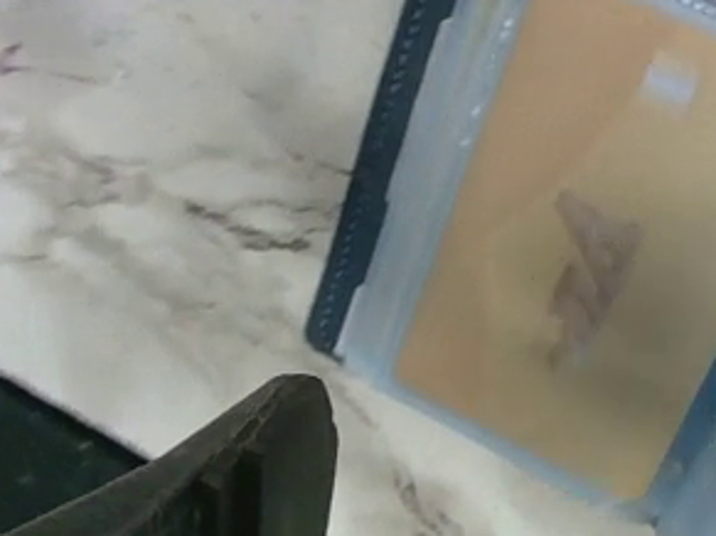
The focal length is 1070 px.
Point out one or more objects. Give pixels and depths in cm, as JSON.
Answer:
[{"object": "gold card", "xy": [606, 261], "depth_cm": 18.3}]

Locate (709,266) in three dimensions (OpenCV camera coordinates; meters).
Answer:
(0.060, 0.000, 0.175)

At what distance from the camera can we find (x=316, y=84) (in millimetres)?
217

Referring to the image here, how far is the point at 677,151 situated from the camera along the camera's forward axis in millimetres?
172

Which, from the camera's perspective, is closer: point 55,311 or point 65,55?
point 65,55

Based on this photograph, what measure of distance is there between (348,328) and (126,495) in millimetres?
115

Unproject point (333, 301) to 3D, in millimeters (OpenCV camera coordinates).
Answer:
(-4, 7, 225)

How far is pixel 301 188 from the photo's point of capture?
0.740ft

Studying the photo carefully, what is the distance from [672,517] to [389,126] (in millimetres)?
92

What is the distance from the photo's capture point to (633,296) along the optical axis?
0.600 ft

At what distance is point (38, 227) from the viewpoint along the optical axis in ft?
0.86

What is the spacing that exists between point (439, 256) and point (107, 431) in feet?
0.37

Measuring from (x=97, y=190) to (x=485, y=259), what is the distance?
99 millimetres

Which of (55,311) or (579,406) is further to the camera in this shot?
(55,311)

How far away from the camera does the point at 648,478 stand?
19.4 centimetres

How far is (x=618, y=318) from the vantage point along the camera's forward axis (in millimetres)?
186

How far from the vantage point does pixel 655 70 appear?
0.17 metres
